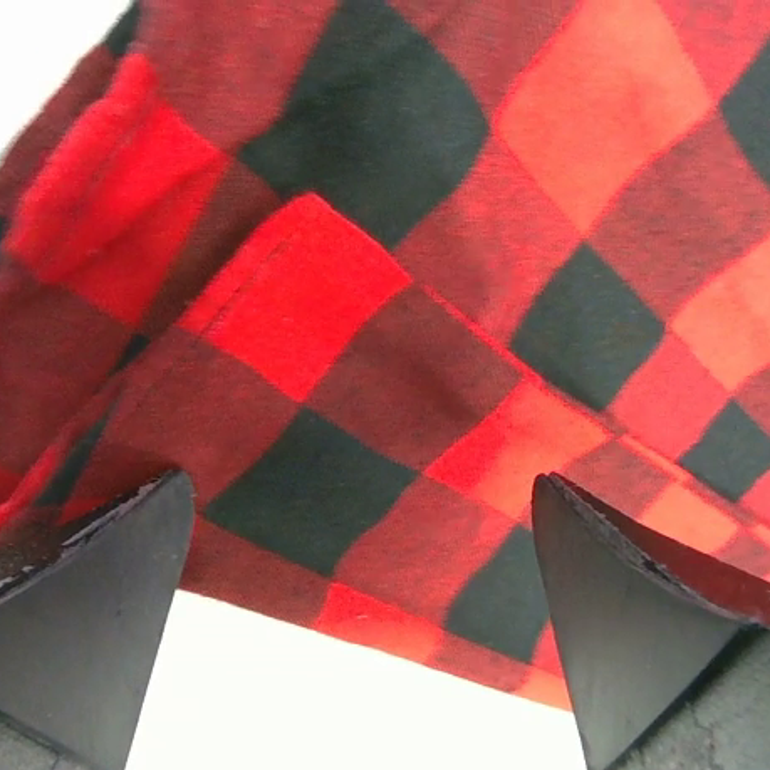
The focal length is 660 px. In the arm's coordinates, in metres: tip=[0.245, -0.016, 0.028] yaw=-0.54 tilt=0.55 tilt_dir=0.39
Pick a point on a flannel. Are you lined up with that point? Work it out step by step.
Flannel: at (366, 264)
Going straight down, the gripper lands at: (348, 463)
Error right in the picture ≈ 0.004 m
Error up in the picture ≈ 0.048 m
Picture right, in the arm's axes = (cos(yaw), sin(yaw)) = (cos(-0.54), sin(-0.54)) = (0.858, -0.514)
Picture up, in the arm's axes = (-sin(yaw), cos(yaw)) = (0.514, 0.858)
Move = error right × picture right + error up × picture up = 0.004 × (0.858, -0.514) + 0.048 × (0.514, 0.858) = (0.028, 0.039) m
Goal = tip + move = (0.245, -0.016) + (0.028, 0.039) = (0.273, 0.023) m
Length of the move = √(0.028² + 0.039²) = 0.048 m
Lined up (within 0.02 m)? 0.048 ≥ 0.02, so no
